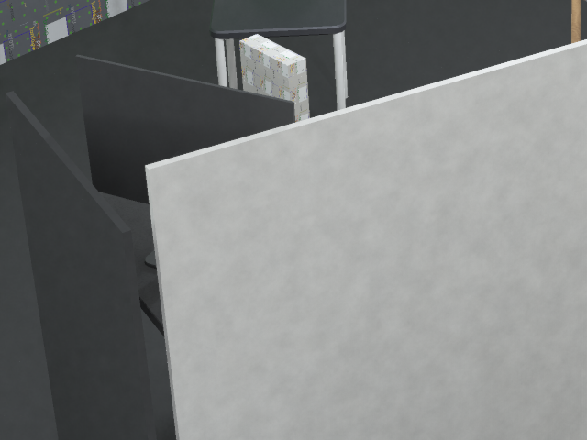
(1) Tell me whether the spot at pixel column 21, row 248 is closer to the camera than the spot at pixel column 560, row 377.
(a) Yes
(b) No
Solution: b
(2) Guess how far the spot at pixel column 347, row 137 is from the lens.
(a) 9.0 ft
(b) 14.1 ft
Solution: b
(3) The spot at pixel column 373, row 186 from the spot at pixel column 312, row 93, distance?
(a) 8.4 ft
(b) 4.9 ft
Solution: a
